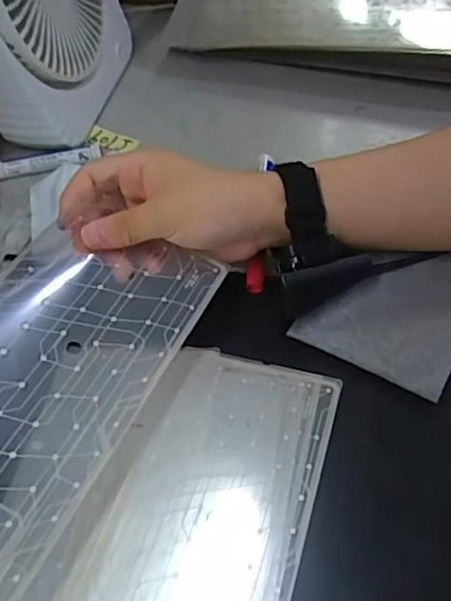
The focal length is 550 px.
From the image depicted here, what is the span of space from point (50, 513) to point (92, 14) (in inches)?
18.23

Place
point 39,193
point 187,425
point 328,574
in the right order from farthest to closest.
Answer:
point 39,193 > point 187,425 > point 328,574

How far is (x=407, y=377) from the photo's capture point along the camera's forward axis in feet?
1.108

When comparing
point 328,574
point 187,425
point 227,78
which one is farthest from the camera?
point 227,78

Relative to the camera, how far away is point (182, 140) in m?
0.538

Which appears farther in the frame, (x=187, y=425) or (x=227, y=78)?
(x=227, y=78)

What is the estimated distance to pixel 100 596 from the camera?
304mm

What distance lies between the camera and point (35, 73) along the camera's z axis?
48.5 cm

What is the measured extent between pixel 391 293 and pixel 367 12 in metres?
0.325

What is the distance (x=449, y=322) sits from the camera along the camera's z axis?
35.5cm

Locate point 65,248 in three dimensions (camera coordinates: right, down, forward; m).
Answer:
(-0.098, -0.033, 0.355)

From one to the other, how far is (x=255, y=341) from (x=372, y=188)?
0.133 meters

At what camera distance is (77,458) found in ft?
1.033

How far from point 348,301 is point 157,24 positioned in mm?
481

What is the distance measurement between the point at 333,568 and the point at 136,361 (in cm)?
16.3

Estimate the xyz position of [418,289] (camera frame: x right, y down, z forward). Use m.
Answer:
(0.141, -0.008, 0.384)

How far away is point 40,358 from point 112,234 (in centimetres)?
8.8

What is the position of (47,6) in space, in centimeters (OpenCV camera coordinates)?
(-15.2, -25.5, 49.0)

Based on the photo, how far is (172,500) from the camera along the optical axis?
1.070 ft

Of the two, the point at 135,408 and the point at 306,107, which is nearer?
the point at 135,408

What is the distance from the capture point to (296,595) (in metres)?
0.284

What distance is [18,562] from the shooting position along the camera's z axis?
0.946 feet

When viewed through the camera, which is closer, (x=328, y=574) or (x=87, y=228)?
(x=328, y=574)
